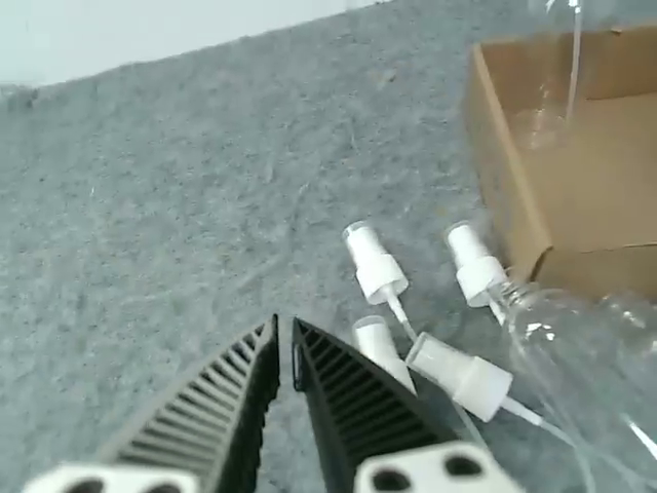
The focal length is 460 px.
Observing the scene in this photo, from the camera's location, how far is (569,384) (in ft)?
0.641

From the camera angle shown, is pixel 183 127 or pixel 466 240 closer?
pixel 466 240

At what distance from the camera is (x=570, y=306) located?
210 millimetres

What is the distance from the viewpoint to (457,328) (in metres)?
0.228

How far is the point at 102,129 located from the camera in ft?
1.319

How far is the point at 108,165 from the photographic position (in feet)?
1.198

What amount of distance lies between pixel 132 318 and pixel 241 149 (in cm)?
15.9

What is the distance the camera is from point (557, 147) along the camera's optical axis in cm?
30.1

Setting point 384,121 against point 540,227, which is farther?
point 384,121

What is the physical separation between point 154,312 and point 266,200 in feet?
0.321

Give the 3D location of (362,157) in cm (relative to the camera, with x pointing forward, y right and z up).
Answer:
(32.7, 2.5, 6.6)

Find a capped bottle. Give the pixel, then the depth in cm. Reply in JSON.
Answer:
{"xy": [576, 328], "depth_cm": 20.5}

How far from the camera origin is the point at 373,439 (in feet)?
0.281

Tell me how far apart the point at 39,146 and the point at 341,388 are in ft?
1.332

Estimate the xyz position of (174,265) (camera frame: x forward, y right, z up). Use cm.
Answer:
(28.0, -9.3, -0.9)

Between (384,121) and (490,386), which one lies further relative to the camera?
(384,121)

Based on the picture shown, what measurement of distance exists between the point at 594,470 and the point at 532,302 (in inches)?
2.79

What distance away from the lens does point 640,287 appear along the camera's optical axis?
21.6 centimetres
